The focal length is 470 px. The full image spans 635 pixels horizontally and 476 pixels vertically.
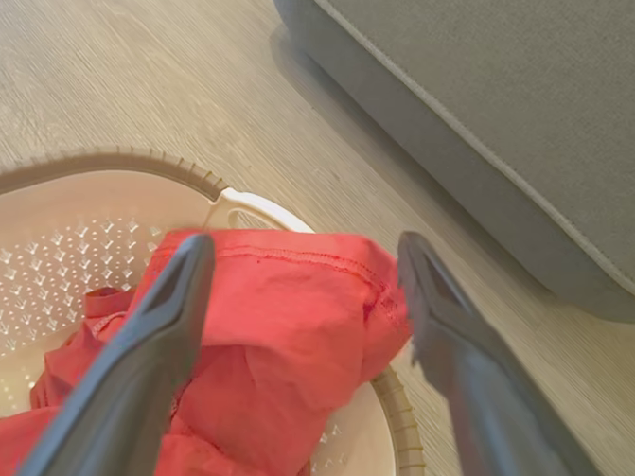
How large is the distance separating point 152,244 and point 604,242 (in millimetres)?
350

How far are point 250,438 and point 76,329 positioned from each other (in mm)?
142

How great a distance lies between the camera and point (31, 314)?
0.893ft

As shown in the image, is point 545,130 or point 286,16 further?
point 286,16

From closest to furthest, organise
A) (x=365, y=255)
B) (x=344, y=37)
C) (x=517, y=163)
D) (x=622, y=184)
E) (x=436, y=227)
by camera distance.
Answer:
(x=365, y=255) < (x=622, y=184) < (x=517, y=163) < (x=344, y=37) < (x=436, y=227)

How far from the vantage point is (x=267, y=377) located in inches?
8.44

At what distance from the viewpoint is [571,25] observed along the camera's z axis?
1.048 feet

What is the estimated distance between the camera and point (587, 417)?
449 mm

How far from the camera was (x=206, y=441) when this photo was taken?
0.874 feet

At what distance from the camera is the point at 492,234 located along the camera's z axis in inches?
18.93

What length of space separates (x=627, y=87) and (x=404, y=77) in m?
0.184

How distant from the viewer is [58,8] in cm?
48.0

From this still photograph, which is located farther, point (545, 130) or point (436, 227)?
point (436, 227)

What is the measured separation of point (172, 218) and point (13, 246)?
7.8 cm

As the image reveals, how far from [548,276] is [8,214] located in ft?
1.459

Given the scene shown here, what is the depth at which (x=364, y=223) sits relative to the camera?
0.477m

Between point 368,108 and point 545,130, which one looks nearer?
point 545,130

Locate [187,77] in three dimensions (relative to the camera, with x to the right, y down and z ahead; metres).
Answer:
(-0.144, -0.178, 0.495)

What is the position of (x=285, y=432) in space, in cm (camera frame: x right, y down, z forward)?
(-1.6, 9.2, 22.9)

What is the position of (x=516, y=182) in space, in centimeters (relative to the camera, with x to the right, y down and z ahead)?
(17.4, -4.9, 40.3)

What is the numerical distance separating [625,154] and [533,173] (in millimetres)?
71

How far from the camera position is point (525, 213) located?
0.420 meters

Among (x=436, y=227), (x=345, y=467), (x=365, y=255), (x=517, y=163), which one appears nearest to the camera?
(x=365, y=255)
